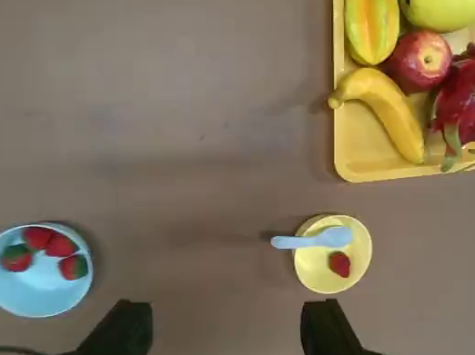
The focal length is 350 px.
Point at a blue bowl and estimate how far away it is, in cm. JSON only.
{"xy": [36, 290], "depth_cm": 45.0}
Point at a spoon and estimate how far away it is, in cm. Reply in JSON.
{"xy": [311, 241], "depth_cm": 48.9}
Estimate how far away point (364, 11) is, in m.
0.429
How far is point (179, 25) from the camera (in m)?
0.433
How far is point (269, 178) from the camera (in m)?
0.503
